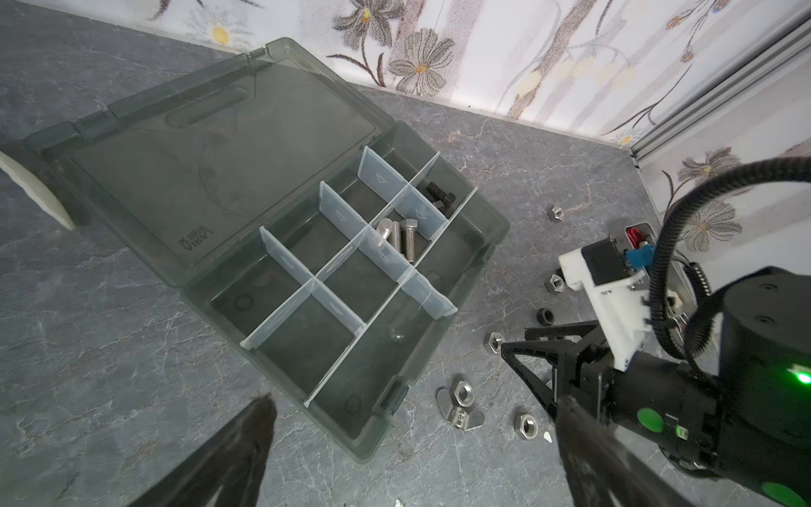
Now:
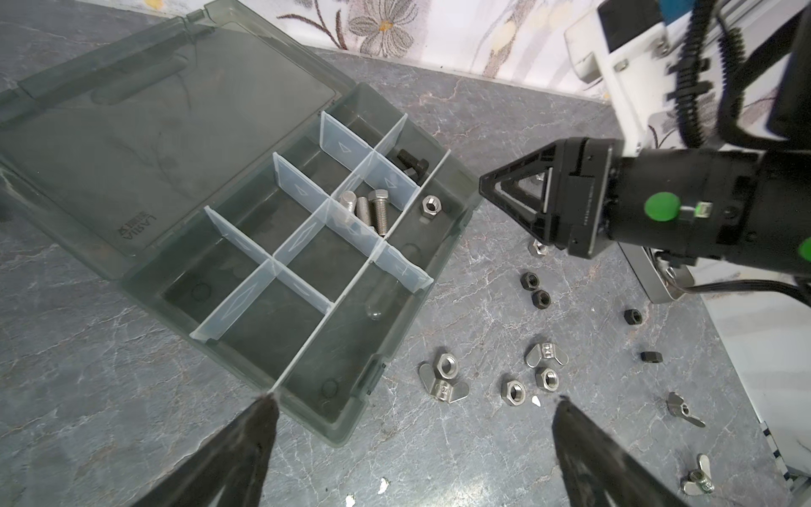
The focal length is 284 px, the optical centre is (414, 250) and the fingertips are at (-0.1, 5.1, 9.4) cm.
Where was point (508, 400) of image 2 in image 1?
[521, 433]
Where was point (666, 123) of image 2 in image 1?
[681, 171]
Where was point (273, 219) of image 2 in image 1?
[307, 238]
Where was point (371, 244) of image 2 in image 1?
[401, 270]
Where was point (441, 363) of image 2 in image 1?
[458, 390]
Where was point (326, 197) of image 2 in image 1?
[364, 224]
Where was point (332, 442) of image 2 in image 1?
[357, 458]
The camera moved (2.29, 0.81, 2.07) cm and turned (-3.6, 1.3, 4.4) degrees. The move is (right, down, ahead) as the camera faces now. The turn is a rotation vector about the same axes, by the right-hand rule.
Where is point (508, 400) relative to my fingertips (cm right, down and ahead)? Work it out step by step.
Same point in image 1: (521, 433)
Lens distortion: small
Without the rotation = (521, 433) rotated by (3.6, -1.3, -4.4) degrees = (522, 399)
Parallax in x = 522 − 508 = 14 px
Pixels from centre = 522 − 414 = 108 px
Depth = (focal length × move right − pixels from centre × move ahead) / parallax = (284 × 2.29 − 108 × 2.07) / 14 = (650.36 − 223.56) / 14 = 426.8 / 14 = 30.5 cm
Right of the camera ≈ 10.0 cm
Down from the camera ≈ 15.1 cm
From the fingertips = (right, down, depth) − fingertips = (10.0, 15.1, 30.5) − (-0.1, 5.1, 9.4) = (10.1, 10.0, 21.1) cm
Would closing now pinch that exact spot? no
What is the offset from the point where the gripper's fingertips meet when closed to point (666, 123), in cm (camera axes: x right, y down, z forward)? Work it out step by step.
Same point in image 1: (681, 171)
Lens distortion: small, but non-square pixels can throw off triangulation
Depth by eye ≈ 17.8 cm
Right of the camera ≈ 15.8 cm
Down from the camera ≈ -7.5 cm
From the fingertips = (right, down, depth) − fingertips = (15.8, -7.5, 17.8) − (-0.1, 5.1, 9.4) = (15.9, -12.6, 8.4) cm
Would closing now pinch that exact spot? no
